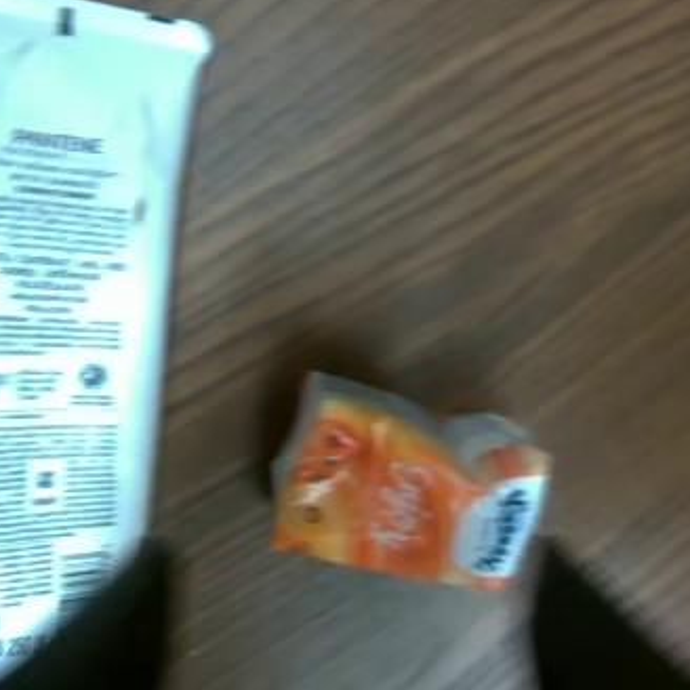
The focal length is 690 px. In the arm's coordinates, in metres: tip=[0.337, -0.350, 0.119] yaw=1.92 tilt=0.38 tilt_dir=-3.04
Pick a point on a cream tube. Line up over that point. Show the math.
Cream tube: at (53, 74)
Spot straight below the gripper: (301, 420)
Error right in the image: about -0.066 m
Error up in the image: about 0.093 m
Image right, in the arm's axes = (cos(yaw), sin(yaw)) = (cos(1.92), sin(1.92)) = (-0.342, 0.940)
Image up, in the arm's axes = (-sin(yaw), cos(yaw)) = (-0.940, -0.342)
Move = error right * image right + error up * image up = -0.066 * (-0.342, 0.940) + 0.093 * (-0.940, -0.342) = (-0.065, -0.094) m
New position = tip + move = (0.337, -0.350) + (-0.065, -0.094) = (0.272, -0.444) m
Distance to move = sqrt((-0.065)^2 + (-0.094)^2) = 0.114 m
Lined up before moving (within 0.02 m)? 0.114 >= 0.02, so no
